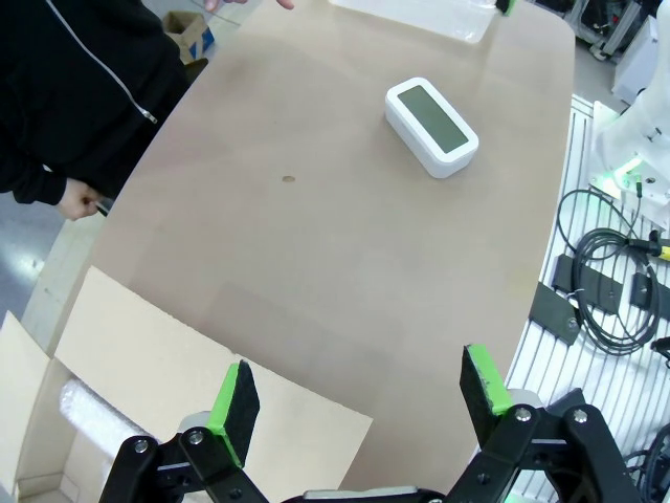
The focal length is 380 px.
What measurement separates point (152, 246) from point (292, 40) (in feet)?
1.346

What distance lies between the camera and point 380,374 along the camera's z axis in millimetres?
425

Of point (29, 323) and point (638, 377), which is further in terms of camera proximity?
point (29, 323)

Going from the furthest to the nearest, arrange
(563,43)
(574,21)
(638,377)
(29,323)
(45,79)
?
(574,21)
(29,323)
(563,43)
(638,377)
(45,79)

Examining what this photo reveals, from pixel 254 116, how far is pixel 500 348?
0.468 m

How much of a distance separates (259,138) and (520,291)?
1.358ft

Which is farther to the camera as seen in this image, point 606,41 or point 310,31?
point 606,41

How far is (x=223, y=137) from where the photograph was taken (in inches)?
20.73

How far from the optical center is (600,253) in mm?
583

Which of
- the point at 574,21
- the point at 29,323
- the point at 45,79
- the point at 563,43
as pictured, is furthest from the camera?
the point at 574,21

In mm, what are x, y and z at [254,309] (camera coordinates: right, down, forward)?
(-97, 66, 455)

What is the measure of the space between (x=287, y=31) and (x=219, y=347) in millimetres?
540

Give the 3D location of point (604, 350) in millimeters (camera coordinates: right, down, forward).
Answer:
(465, 162, 519)

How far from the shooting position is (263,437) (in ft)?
1.026

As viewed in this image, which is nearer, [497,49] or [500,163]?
[500,163]

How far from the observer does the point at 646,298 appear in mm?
544

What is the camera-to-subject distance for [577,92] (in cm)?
152.8

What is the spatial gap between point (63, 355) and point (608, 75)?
250.8 centimetres

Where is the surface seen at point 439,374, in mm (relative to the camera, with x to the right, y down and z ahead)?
(124, 140, 420)

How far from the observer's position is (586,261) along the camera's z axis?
22.83 inches

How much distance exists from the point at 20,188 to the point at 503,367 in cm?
79.5

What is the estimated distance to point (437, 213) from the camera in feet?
1.558

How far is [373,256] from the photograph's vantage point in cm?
46.4
